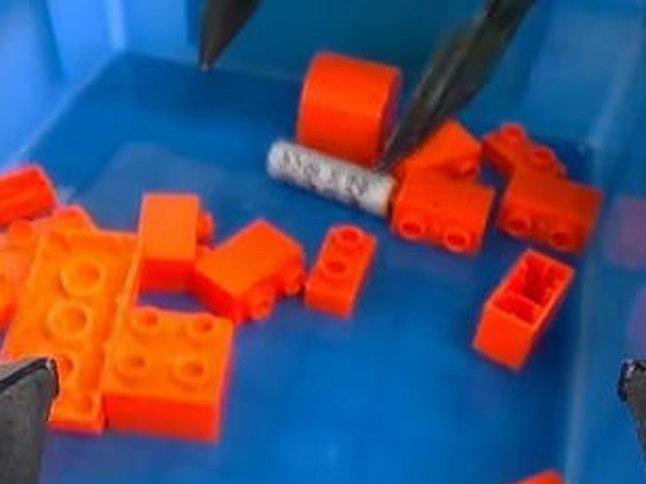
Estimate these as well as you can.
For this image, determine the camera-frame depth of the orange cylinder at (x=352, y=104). 29.5 centimeters.
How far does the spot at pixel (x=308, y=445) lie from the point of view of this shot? 21.7 centimeters.
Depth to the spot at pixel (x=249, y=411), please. 22.4 centimeters.
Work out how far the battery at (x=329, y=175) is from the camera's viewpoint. 28.5 centimeters.
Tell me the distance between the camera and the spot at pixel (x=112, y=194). 28.6 centimeters.
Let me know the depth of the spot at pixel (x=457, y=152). 29.6 centimeters.
